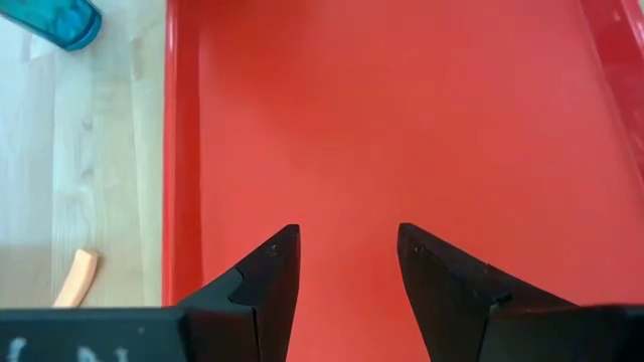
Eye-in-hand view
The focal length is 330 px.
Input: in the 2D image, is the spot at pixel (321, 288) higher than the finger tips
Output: No.
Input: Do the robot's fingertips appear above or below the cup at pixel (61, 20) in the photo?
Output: Below.
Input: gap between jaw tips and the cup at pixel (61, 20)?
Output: 40.2 centimeters.
